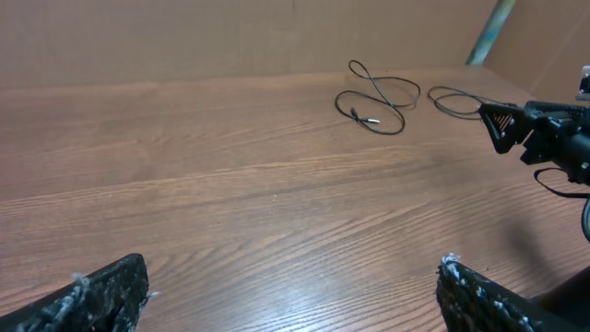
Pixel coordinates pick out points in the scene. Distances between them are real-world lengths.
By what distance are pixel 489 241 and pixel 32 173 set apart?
0.787m

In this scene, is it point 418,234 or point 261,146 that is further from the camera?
point 261,146

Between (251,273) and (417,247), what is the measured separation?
26.4 centimetres

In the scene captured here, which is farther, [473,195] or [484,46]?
[484,46]

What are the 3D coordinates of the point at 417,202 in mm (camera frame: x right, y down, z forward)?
(223, 66, 551)

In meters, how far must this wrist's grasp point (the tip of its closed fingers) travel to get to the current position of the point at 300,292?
0.339

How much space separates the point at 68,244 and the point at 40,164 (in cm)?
20.5

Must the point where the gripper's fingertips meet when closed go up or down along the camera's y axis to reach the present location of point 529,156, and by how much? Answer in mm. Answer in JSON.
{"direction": "up", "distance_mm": 48}

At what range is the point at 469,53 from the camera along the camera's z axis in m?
1.054

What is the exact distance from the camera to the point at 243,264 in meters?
0.427

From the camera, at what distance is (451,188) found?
1.928ft

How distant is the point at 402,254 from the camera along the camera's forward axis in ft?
1.528

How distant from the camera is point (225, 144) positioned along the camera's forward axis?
24.29 inches

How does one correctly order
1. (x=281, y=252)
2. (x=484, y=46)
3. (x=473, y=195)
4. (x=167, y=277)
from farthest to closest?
(x=484, y=46) → (x=473, y=195) → (x=281, y=252) → (x=167, y=277)

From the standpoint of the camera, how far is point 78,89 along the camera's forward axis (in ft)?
2.350

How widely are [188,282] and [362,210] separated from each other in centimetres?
29.9

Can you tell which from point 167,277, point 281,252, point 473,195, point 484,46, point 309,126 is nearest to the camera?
point 167,277

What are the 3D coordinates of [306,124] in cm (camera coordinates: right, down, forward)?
(2.4, -9.9, 70.1)

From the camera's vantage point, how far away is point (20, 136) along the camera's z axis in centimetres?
57.6

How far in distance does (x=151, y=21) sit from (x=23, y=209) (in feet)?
1.567

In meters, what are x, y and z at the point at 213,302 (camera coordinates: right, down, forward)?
(-0.106, 0.175, 0.384)

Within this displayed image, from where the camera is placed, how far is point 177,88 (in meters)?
0.760

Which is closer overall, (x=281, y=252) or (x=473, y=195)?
(x=281, y=252)

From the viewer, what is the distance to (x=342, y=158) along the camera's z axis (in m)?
0.622

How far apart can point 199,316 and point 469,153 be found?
641 mm

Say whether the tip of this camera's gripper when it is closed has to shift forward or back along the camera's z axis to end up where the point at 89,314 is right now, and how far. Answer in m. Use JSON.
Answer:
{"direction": "back", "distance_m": 0.025}

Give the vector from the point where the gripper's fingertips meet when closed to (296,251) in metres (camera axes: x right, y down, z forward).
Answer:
(0.001, 0.094, 0.356)
